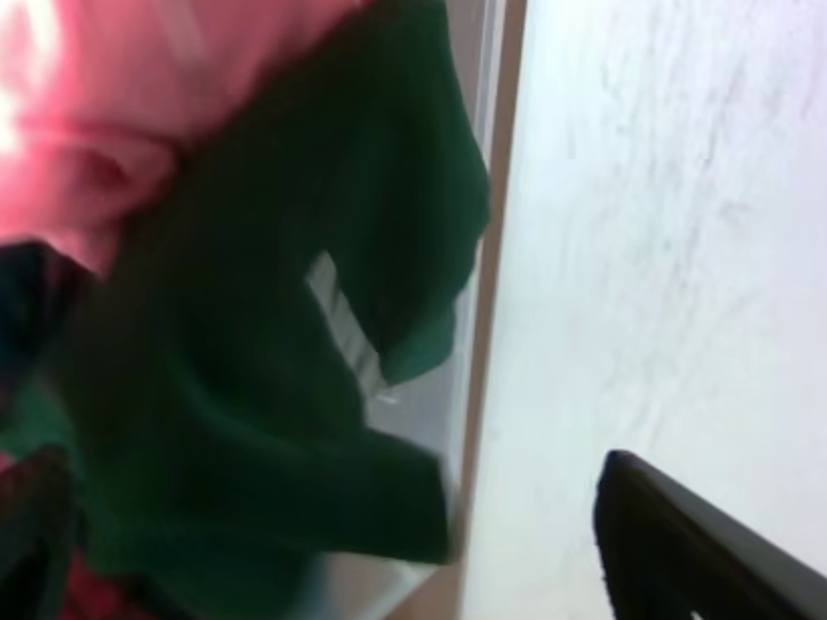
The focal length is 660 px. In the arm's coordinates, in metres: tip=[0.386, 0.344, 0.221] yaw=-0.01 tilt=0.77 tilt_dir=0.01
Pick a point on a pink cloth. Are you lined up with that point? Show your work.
Pink cloth: pixel (101, 65)
Going straight down, the gripper lands at: (18, 255)
Gap right in the picture ≈ 0.019 m
Gap up in the picture ≈ 0.050 m
Picture right, in the arm's axes = (cos(yaw), sin(yaw)) = (cos(-0.01), sin(-0.01)) = (1.000, -0.010)
Picture up, in the arm's axes = (-sin(yaw), cos(yaw)) = (0.010, 1.000)
Move = gap right × picture right + gap up × picture up = 0.019 × (1.000, -0.010) + 0.050 × (0.010, 1.000) = (0.019, 0.050) m
New position = tip + move = (0.386, 0.344) + (0.019, 0.050) = (0.405, 0.394) m
Length of the move = √(0.019² + 0.050²) = 0.053 m
Lined up (within 0.02 m)? 0.053 ≥ 0.02, so no
